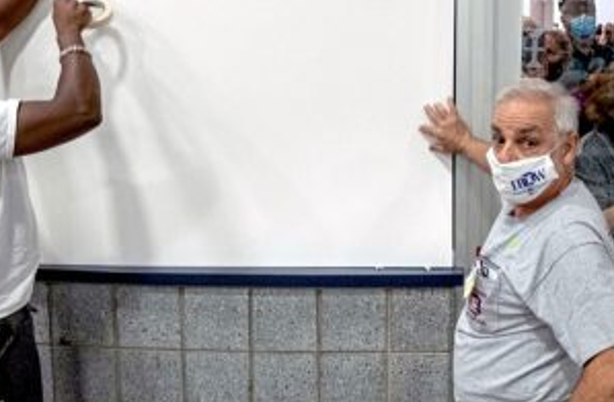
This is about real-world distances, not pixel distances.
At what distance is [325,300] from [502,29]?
87 cm

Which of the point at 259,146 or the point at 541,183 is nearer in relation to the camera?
the point at 541,183

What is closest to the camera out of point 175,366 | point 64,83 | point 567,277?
point 567,277

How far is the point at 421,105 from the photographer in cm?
209

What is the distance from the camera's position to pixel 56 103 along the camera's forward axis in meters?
1.88

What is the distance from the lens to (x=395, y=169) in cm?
213

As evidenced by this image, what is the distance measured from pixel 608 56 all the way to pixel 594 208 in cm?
85

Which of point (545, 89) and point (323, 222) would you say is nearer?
point (545, 89)

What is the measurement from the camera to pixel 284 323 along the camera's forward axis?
223 cm

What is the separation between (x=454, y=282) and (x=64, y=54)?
1122 mm

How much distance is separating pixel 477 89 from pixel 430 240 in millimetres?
423

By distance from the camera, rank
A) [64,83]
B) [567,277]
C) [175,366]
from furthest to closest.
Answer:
[175,366] → [64,83] → [567,277]

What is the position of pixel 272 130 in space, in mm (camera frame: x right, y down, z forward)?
(-88, -186, 2145)

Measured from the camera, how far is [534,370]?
5.16 ft

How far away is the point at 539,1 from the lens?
2.16 meters

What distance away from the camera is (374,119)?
2.11m

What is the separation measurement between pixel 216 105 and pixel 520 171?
0.91 metres

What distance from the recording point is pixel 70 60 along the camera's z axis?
1.95 meters

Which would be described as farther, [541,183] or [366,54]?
[366,54]

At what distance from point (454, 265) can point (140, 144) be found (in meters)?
0.90

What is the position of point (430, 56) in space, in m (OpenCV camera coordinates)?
(0.32, -0.37, 2.06)

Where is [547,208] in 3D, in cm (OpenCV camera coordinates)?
(47, 1, 155)

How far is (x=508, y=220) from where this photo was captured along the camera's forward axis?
5.41ft
